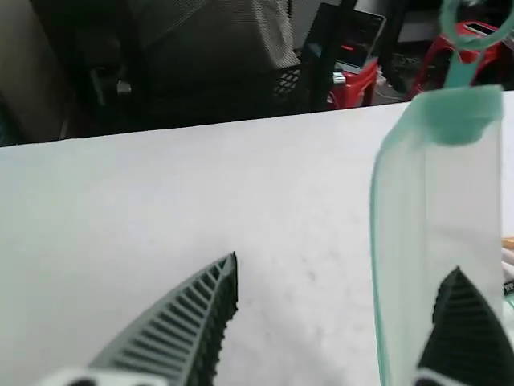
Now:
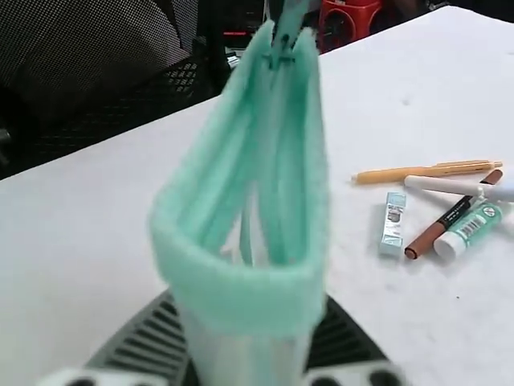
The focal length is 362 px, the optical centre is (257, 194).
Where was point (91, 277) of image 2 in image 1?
[185, 229]
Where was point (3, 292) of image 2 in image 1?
[113, 217]
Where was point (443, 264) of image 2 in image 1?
hidden
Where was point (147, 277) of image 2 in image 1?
[229, 244]
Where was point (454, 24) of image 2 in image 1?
out of view
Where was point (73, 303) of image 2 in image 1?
[166, 245]
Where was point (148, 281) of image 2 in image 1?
[229, 249]
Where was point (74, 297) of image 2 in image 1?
[168, 240]
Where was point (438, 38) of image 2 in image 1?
out of view
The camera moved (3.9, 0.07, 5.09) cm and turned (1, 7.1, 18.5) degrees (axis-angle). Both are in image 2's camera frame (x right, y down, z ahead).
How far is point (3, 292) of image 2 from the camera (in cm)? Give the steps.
Match in image 1: (113, 217)
Lens distortion: small
Corrected for the turn = (113, 217) rotated by (-1, -7.1, -18.5) degrees = (76, 279)
Shift in x = 76 - 3 = 73 px
Pixels from centre = 76 - 257 = -181 px
Depth = (focal length × move right - pixels from centre × move ahead) / shift = (362 × 3.9 - (-181) × 5.09) / 73 = (1411.8 - (-921.29)) / 73 = 2333.09 / 73 = 32.0 cm
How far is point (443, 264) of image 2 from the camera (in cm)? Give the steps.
Match in image 1: hidden, so can't triangulate
Depth ≈ 27.6 cm
